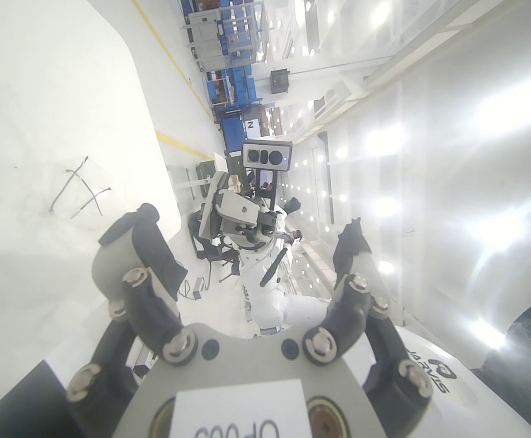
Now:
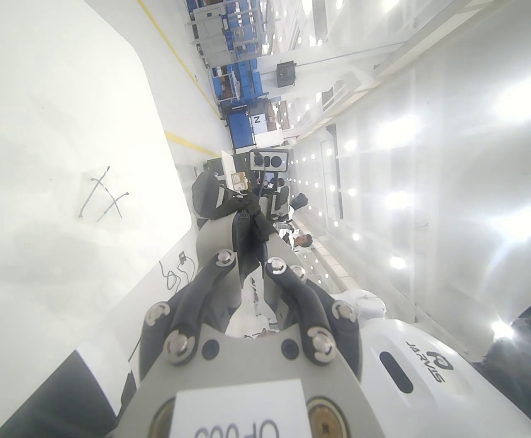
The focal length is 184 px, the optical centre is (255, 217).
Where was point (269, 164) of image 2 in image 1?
[267, 160]
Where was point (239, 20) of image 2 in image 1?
[234, 26]
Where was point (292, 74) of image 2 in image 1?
[285, 81]
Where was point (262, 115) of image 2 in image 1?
[255, 120]
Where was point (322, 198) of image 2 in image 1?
[314, 203]
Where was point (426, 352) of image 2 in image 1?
[428, 360]
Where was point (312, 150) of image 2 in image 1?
[304, 156]
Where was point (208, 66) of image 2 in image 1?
[202, 69]
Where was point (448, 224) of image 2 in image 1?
[434, 230]
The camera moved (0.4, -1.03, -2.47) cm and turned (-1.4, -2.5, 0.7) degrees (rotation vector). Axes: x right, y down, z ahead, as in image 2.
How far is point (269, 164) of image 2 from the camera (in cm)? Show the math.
In image 1: (267, 160)
Lens distortion: small
Corrected for the turn = (267, 160) rotated by (1.4, 2.5, -0.7) degrees = (274, 155)
Disparity in y = 155 - 164 = -9 px, too small to triangulate
Estimated depth ≈ 30.1 cm
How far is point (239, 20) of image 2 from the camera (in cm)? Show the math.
In image 1: (234, 26)
Lens distortion: small
Corrected for the turn = (234, 26) rotated by (1.4, 2.5, -0.7) degrees = (239, 18)
Disparity in y = 18 - 20 = -2 px, too small to triangulate
Estimated depth ≈ 458.7 cm
